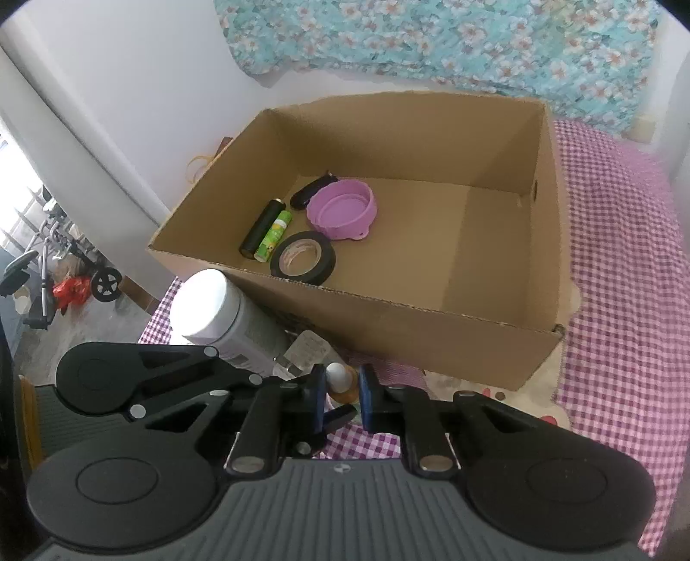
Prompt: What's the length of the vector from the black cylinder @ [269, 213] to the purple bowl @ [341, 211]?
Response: 8 cm.

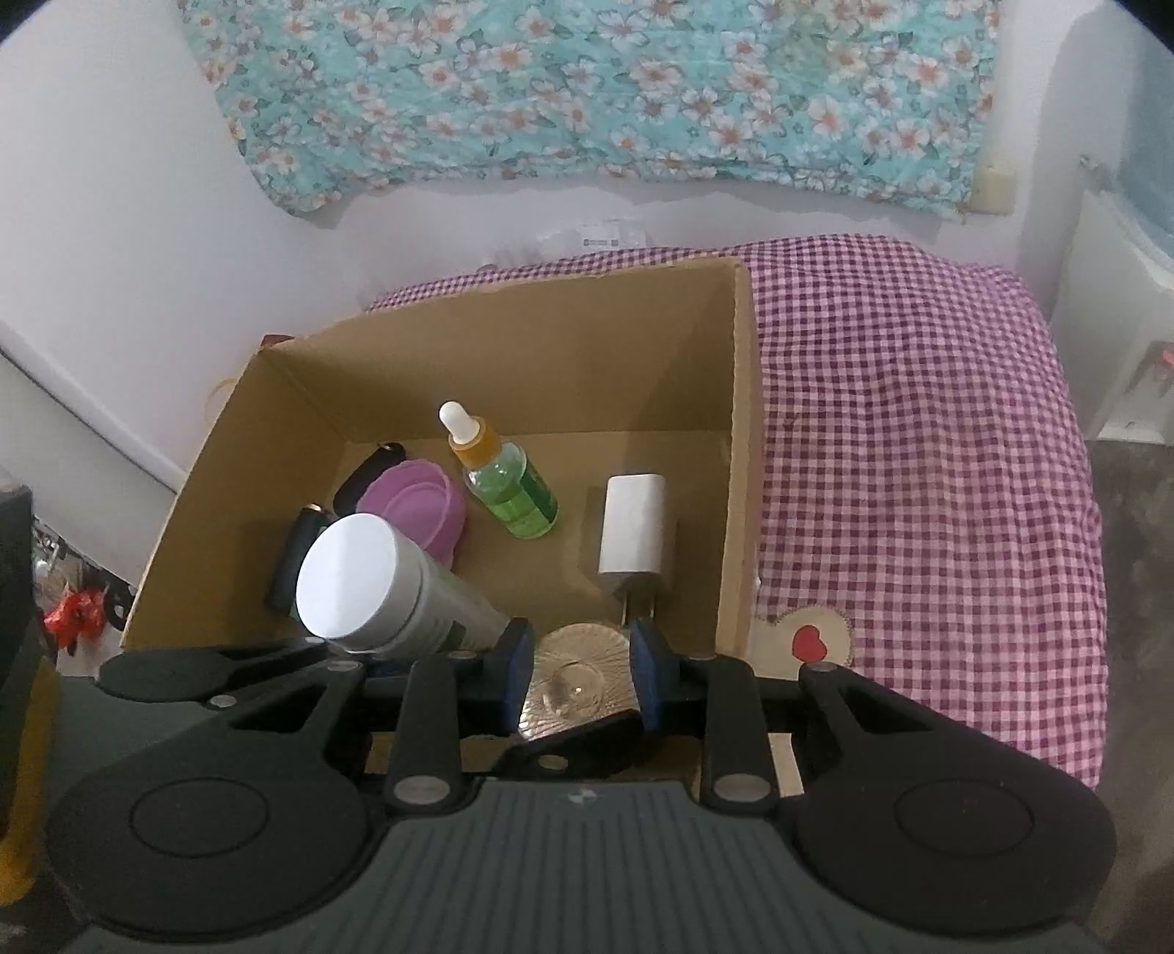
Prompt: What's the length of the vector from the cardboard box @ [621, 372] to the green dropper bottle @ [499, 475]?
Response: 8 cm.

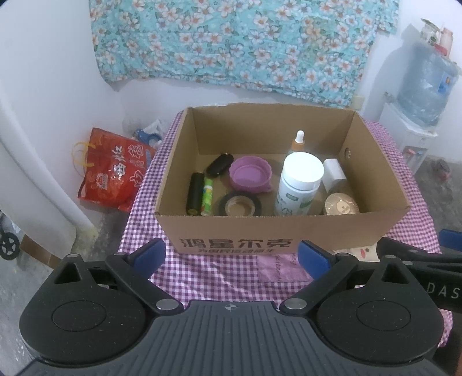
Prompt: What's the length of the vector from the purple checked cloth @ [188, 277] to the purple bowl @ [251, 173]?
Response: 18 cm.

